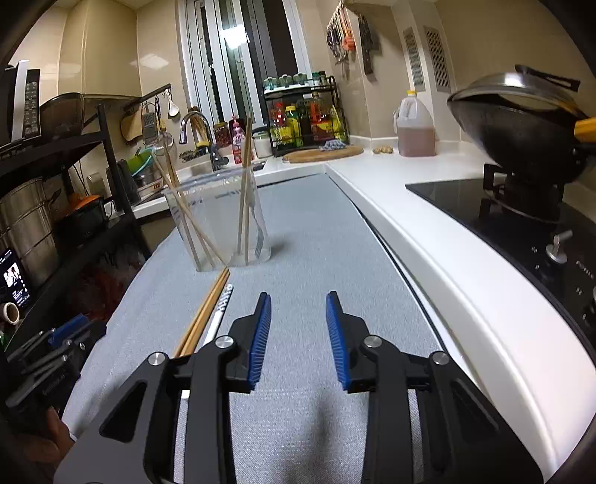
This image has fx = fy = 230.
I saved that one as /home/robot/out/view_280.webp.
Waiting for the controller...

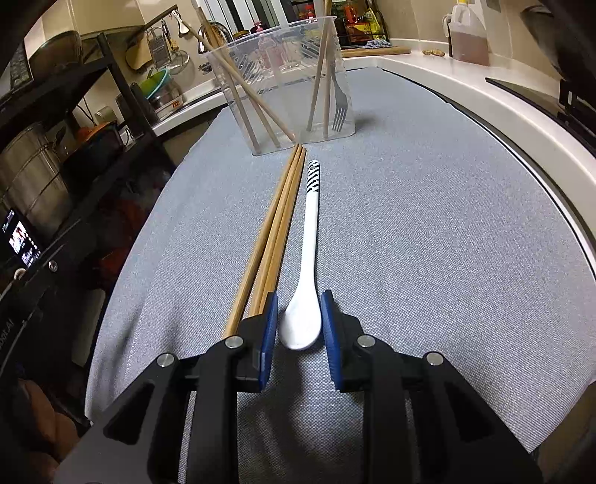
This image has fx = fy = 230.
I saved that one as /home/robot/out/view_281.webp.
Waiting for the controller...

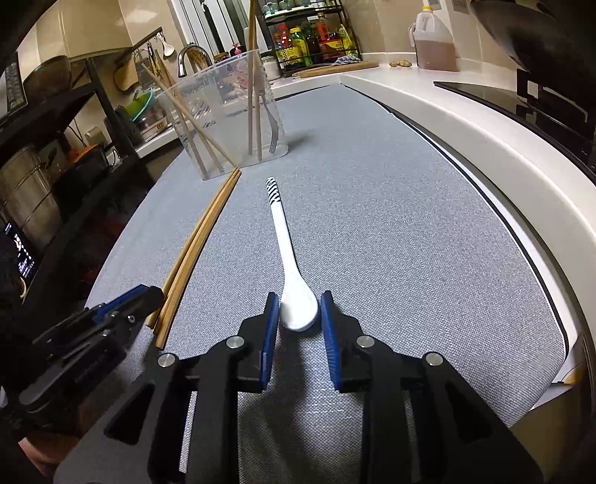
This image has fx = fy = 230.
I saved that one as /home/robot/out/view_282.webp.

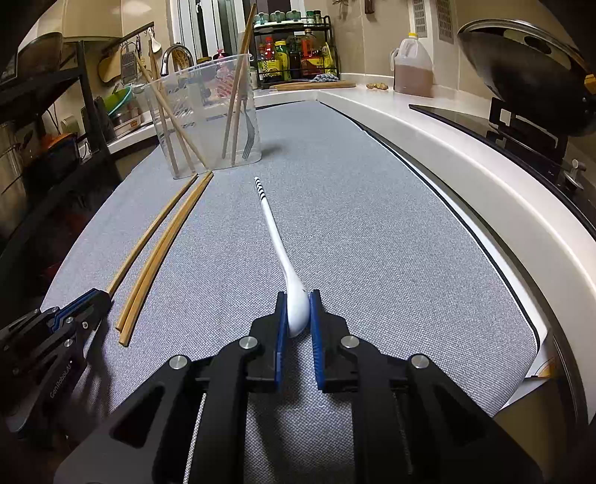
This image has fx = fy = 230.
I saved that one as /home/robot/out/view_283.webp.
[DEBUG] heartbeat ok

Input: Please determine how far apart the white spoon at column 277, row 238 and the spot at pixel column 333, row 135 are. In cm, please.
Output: 25.9 cm.
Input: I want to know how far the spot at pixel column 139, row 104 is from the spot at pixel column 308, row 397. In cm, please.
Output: 153.0 cm.
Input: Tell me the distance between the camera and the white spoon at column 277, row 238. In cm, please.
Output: 17.4 cm.
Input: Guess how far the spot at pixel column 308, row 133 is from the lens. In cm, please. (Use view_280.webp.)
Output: 112.5 cm.
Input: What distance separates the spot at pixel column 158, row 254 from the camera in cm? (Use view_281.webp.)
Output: 20.7 cm.
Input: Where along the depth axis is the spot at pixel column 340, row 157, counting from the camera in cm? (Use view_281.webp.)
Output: 22.7 cm.
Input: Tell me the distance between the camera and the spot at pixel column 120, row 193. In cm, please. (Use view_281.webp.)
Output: 58.7 cm.
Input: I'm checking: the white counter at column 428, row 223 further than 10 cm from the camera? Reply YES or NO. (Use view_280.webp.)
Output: YES.
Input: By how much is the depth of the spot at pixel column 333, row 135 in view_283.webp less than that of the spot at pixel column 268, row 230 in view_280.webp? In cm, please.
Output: 12.0 cm.
